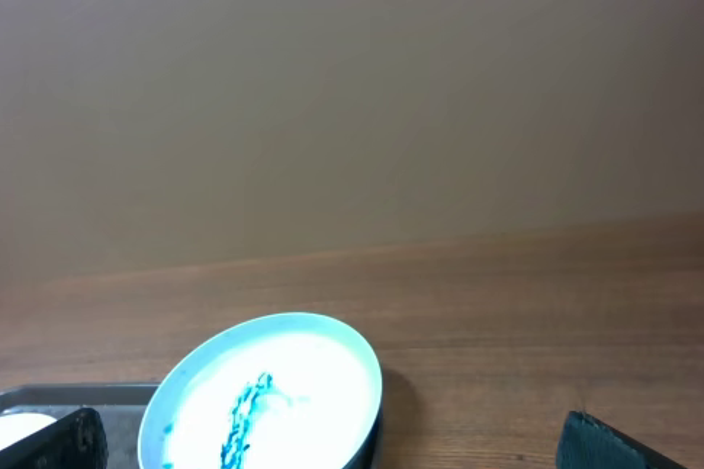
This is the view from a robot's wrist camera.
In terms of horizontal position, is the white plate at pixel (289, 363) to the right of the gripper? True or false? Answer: False
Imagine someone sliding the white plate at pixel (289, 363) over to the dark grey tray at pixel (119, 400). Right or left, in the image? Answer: left
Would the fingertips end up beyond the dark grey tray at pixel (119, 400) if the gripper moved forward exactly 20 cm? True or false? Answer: False
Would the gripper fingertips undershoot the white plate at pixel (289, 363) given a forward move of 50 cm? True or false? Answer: False
